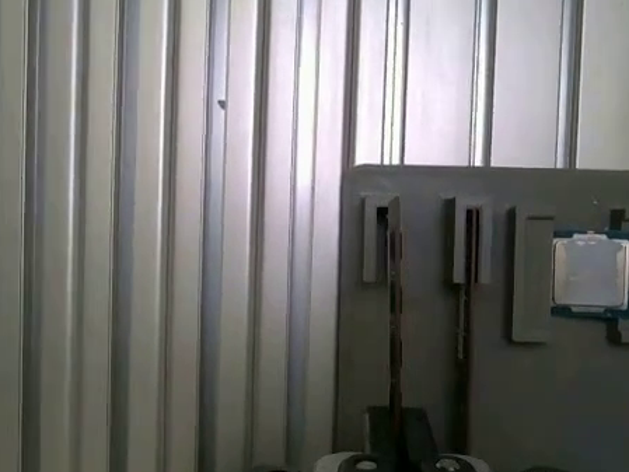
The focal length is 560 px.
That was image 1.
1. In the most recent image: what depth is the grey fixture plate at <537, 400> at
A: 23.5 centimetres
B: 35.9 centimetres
A
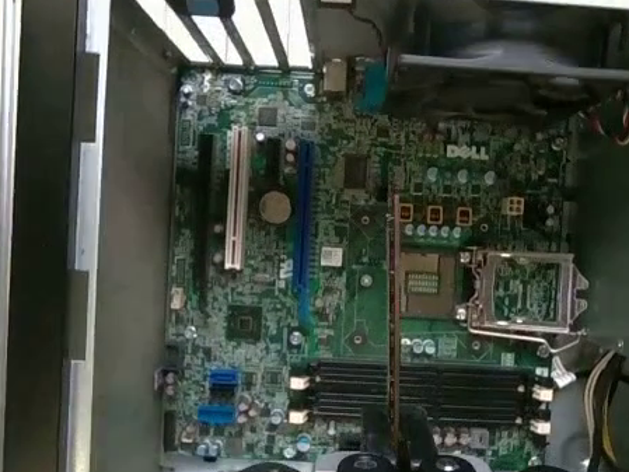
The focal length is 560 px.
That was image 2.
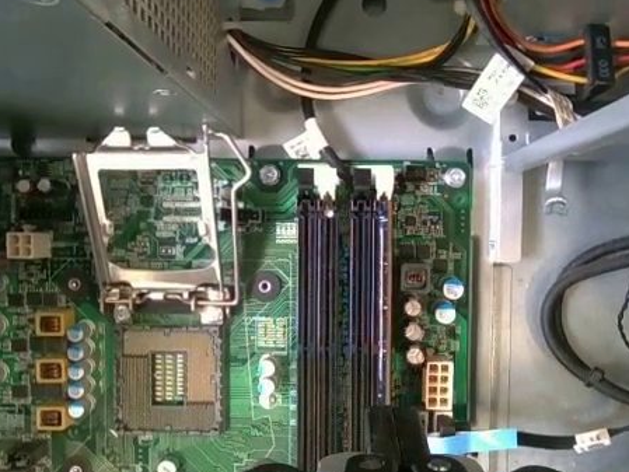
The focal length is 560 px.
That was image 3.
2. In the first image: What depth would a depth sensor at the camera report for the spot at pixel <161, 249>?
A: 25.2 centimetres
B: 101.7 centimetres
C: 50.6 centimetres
A
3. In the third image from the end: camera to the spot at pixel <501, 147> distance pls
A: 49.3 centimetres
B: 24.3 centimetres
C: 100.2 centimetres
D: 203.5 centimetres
B
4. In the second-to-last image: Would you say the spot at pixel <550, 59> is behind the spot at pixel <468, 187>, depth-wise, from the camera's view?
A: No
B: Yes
A
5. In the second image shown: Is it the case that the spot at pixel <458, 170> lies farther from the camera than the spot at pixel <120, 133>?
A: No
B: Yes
B
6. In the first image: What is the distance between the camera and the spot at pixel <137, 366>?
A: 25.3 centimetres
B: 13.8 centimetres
A
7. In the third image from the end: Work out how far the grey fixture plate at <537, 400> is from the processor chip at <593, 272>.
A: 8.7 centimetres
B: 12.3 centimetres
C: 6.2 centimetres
C
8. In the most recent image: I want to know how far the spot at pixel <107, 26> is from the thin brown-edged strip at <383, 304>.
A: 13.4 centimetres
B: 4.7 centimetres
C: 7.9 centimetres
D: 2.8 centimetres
A
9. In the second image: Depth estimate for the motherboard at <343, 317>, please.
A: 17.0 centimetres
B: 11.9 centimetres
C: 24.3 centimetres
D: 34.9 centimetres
D
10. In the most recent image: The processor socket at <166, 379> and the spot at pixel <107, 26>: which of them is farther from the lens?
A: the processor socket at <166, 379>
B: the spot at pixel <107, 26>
A
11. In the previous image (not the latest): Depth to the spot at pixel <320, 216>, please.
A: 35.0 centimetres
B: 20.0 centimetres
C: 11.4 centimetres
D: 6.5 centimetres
A
